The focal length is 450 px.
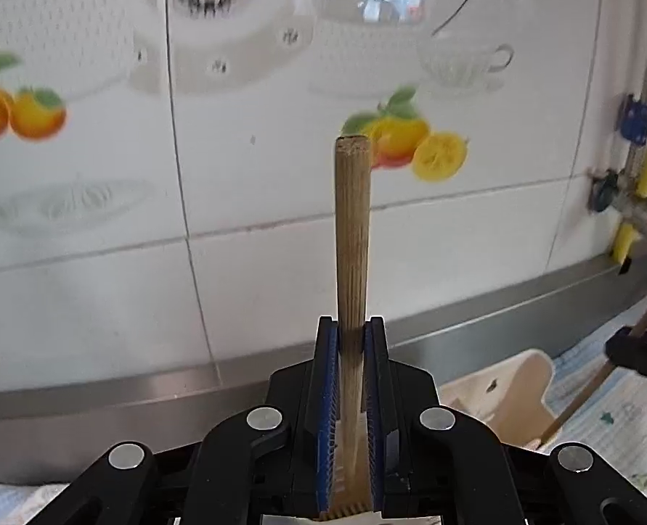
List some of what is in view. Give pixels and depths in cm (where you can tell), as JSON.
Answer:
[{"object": "wall tiles", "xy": [57, 38], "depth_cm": 18.0}, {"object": "light chopstick", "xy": [351, 226]}]

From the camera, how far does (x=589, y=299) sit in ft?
1.439

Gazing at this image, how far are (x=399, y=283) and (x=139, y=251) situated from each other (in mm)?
197

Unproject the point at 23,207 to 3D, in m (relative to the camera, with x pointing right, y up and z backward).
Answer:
(-0.178, 0.028, -0.220)

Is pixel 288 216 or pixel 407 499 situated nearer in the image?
pixel 407 499

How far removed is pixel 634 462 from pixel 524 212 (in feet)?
0.922

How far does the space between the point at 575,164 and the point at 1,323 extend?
48.6 centimetres

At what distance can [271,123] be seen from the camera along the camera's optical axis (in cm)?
24.8

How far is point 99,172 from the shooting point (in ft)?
0.748

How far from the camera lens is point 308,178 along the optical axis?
27.6 centimetres

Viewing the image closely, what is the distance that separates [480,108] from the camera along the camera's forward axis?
0.290 meters

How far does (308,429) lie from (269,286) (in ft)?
0.763

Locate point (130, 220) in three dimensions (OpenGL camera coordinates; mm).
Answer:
(-116, 23, -250)

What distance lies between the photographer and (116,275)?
265 millimetres

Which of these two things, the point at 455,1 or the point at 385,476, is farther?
the point at 455,1

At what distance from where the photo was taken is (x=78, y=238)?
24.4 cm

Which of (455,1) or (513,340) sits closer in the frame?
(455,1)

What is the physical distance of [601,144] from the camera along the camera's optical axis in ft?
1.163
